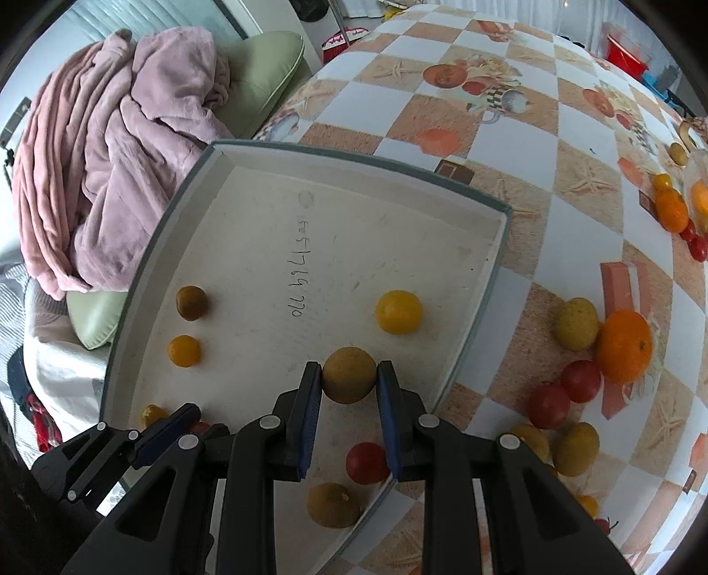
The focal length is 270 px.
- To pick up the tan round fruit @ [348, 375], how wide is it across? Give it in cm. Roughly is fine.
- ~2 centimeters
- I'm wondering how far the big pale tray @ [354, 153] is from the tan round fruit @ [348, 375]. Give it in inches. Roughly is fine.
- ~4 inches
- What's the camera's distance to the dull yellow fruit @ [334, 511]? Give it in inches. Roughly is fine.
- ~4 inches
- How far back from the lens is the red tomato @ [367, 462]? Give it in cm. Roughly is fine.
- ~11 centimeters
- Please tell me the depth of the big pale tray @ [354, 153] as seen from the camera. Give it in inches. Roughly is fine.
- ~5 inches
